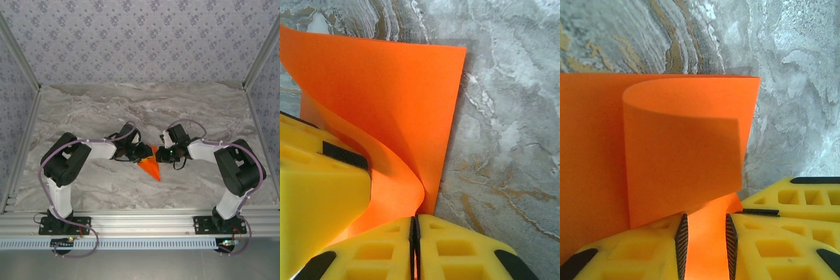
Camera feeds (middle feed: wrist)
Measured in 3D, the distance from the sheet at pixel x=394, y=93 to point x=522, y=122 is 5 cm.
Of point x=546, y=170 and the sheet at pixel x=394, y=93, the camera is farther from the sheet at pixel x=394, y=93.
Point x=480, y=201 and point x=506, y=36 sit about 6 cm from each other.
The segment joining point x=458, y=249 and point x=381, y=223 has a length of 5 cm.
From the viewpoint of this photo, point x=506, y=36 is 7 cm away.
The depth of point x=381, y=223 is 11 cm.
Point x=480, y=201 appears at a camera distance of 8 cm.
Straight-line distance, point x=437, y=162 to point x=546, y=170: 4 cm.
